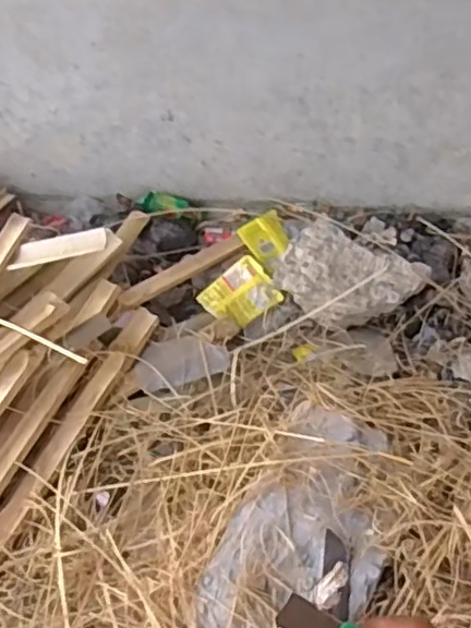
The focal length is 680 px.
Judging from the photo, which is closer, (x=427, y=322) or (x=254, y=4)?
(x=254, y=4)

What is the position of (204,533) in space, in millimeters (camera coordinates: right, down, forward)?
(-39, 277, 837)

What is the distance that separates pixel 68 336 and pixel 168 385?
17.0 centimetres

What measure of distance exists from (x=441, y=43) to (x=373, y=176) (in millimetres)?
241

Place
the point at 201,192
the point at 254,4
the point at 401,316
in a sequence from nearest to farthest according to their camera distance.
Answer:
1. the point at 254,4
2. the point at 401,316
3. the point at 201,192

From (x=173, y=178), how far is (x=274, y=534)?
2.315 ft

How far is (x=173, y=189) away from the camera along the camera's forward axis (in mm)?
1283

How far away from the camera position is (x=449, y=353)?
1109 millimetres

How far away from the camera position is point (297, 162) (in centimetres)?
121.0

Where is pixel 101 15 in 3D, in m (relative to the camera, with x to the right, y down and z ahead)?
(-0.196, -0.434, 1.069)

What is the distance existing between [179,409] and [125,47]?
55.7 centimetres

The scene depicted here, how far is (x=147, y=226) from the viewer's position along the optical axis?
48.92 inches

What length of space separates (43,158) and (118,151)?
0.442 feet

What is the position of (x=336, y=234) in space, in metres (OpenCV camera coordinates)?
(0.167, -0.127, 1.150)

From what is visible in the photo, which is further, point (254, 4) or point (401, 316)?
point (401, 316)

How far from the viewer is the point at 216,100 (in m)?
1.153

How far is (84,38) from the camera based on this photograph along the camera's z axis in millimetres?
1097

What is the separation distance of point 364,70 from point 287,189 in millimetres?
246

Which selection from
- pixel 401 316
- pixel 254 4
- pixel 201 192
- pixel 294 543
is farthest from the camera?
pixel 201 192

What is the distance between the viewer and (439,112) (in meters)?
1.123

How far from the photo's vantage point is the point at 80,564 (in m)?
0.850

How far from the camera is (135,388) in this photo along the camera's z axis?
3.431 feet
